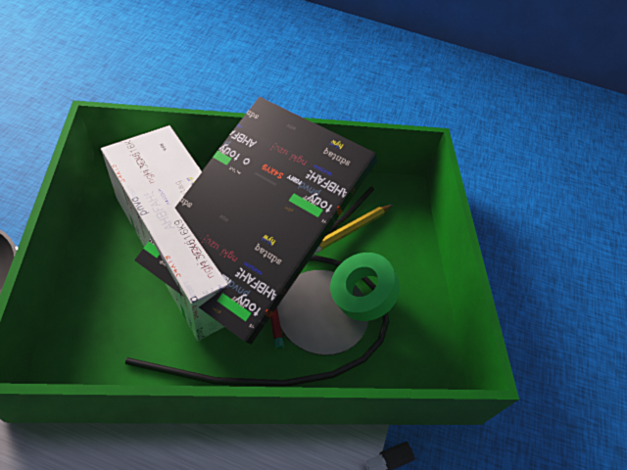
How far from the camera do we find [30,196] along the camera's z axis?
53.1cm

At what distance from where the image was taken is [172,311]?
0.471 meters

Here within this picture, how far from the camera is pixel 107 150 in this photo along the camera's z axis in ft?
1.560

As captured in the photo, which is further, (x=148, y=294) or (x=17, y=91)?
(x=17, y=91)

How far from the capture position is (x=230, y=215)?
0.431m

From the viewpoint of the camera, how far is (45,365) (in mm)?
429

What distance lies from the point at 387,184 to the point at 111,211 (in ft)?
1.018

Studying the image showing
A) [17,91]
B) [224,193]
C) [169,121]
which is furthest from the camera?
[17,91]

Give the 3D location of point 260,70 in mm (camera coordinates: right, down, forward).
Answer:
(-74, -229, 697)

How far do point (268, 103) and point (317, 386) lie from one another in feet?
0.857

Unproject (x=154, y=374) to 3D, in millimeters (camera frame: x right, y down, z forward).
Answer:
(-138, 121, 436)

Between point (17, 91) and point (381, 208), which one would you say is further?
point (17, 91)

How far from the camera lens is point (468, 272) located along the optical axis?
472mm

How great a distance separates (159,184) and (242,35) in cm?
37.3

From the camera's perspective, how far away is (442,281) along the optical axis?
52.7cm

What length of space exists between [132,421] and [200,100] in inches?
15.88

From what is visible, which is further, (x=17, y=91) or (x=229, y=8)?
(x=229, y=8)

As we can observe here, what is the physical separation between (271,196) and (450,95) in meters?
0.403

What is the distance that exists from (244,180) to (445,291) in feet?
0.780

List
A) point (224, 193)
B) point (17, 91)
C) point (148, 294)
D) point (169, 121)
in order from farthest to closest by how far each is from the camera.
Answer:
1. point (17, 91)
2. point (169, 121)
3. point (148, 294)
4. point (224, 193)

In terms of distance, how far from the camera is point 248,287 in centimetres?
40.4

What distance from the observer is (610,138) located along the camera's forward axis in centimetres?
70.3

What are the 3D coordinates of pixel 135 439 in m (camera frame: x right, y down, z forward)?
(-0.144, 0.166, 0.407)
